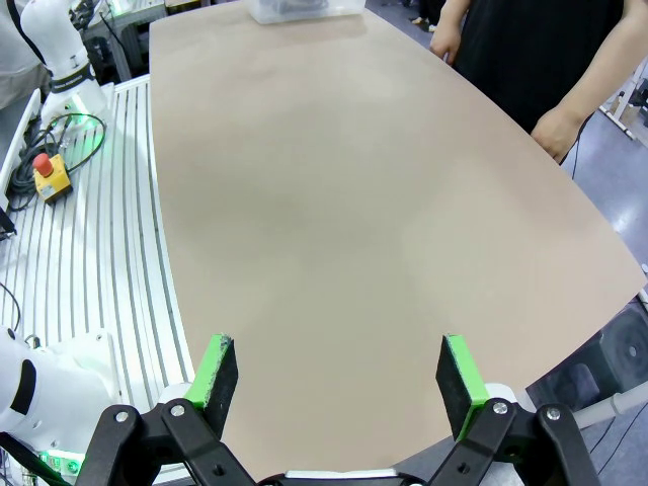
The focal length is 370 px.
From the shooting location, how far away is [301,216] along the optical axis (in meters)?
0.44

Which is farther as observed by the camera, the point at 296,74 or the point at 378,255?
the point at 296,74

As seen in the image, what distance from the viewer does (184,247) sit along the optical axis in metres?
0.41

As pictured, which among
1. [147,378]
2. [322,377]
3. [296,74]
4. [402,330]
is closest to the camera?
[322,377]

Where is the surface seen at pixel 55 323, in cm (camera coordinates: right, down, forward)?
(-45.3, 12.0, 49.2)

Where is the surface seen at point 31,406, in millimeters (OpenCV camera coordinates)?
(-312, 164, 275)

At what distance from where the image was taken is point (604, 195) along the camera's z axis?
5.806 feet

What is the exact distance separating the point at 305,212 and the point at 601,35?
0.65 m

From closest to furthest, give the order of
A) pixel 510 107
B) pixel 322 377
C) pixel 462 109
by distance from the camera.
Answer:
1. pixel 322 377
2. pixel 462 109
3. pixel 510 107

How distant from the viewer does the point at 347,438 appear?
0.971ft

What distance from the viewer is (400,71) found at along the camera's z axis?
0.65m

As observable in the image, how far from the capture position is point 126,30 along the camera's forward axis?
158.8cm

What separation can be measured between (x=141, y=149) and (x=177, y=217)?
1.370ft

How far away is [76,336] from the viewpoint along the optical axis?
1.585 ft

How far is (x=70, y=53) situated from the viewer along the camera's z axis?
655mm

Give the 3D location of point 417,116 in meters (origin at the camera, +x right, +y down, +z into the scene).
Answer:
(0.153, -0.222, 0.560)

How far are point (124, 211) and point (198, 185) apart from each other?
0.897 ft

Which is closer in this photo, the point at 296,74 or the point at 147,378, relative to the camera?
the point at 147,378

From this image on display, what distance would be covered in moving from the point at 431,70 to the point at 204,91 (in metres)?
0.45

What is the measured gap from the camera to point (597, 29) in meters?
0.45

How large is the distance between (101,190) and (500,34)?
35.40 inches

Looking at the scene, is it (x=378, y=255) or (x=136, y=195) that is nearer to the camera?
(x=378, y=255)

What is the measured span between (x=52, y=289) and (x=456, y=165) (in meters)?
0.71
